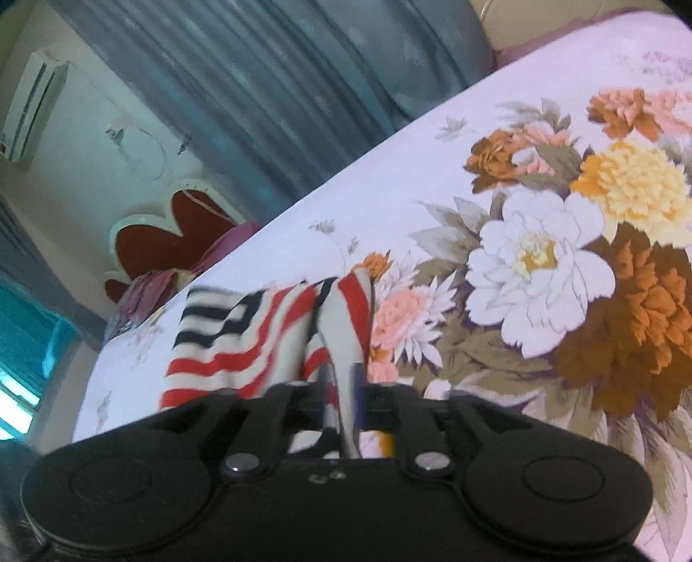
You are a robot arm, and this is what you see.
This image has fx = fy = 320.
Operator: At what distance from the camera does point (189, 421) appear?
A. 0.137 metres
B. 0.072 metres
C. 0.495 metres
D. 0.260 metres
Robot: B
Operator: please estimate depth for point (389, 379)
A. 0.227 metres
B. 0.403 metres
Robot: A
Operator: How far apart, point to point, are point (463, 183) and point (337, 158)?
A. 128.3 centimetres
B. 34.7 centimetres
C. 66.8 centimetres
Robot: A
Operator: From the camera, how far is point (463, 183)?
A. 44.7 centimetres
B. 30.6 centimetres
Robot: B
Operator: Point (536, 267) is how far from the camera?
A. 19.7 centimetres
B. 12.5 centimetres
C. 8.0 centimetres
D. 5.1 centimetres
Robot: A
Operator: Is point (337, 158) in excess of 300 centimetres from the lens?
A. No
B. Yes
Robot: A
